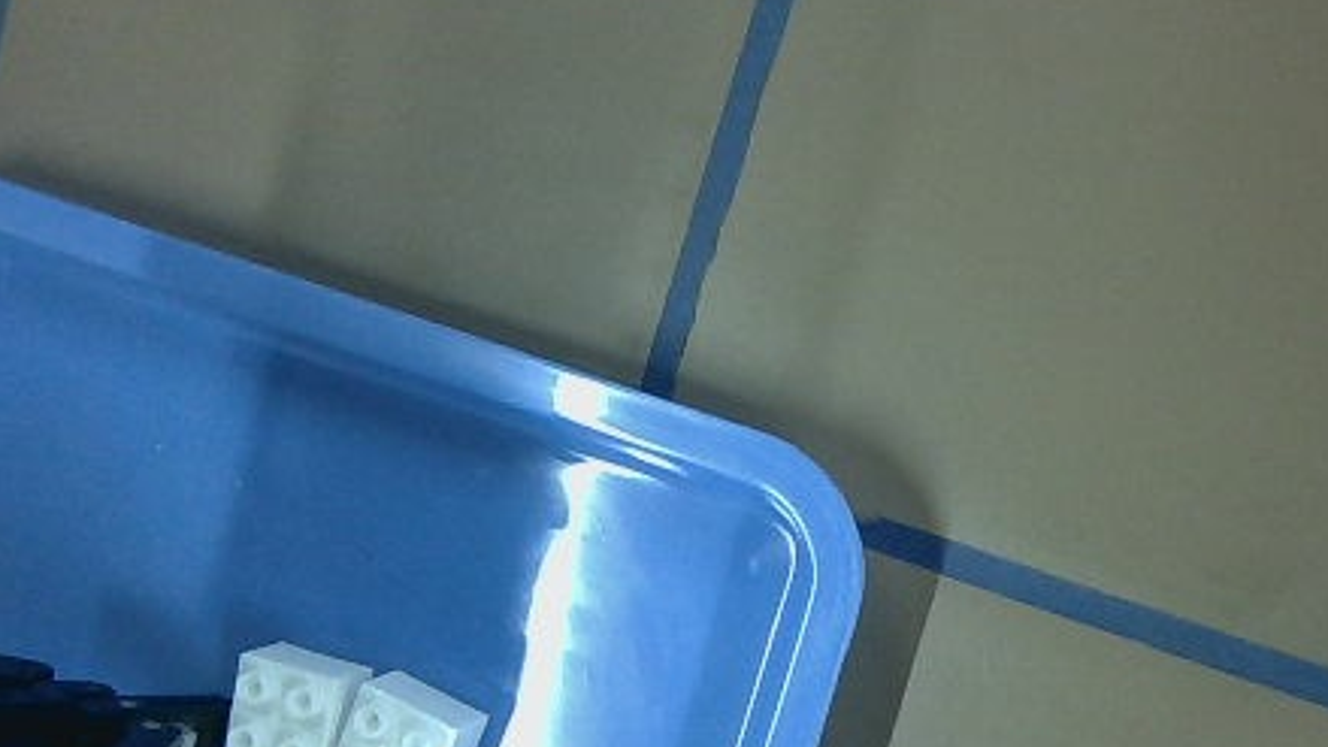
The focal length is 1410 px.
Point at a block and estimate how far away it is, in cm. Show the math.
Location: (294, 691)
Opposite edges: (235, 695), (340, 725)
Span in pixels = sqrt((340 - 235)**2 + (725 - 695)**2) = 109 px
True span ~ 3.1 cm
Depth = focal length * true span / span in pixels = 1410 * 3.1 / 109 = 40.1 cm
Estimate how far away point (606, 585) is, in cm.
40.0
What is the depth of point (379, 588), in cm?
41.6
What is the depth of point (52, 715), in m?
0.34
